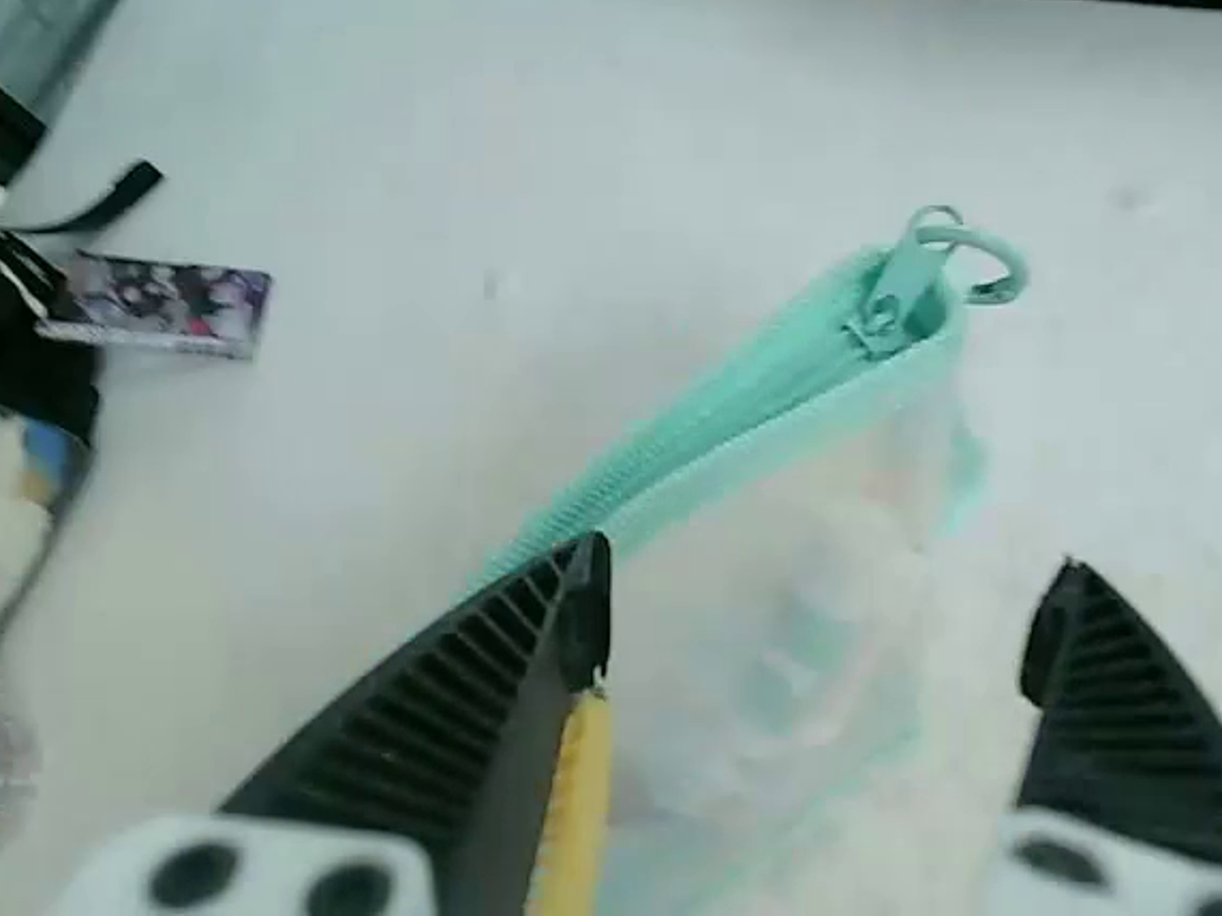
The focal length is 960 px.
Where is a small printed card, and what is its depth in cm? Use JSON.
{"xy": [159, 298], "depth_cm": 49.9}
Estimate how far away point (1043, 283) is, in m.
0.388
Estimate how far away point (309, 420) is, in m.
0.469
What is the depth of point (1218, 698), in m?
0.308
